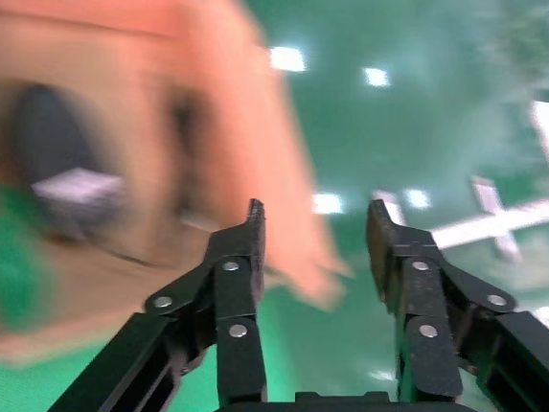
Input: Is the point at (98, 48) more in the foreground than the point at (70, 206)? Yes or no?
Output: No.
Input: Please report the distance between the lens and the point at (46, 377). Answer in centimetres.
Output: The camera is 28 centimeters from the point at (46, 377).
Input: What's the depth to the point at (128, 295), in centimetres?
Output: Its depth is about 32 centimeters.
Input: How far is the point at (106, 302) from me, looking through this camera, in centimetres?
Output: It's about 31 centimeters away.
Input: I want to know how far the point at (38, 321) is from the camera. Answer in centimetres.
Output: Estimated at 28 centimeters.
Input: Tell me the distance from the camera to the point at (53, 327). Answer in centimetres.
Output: 29 centimeters or so.
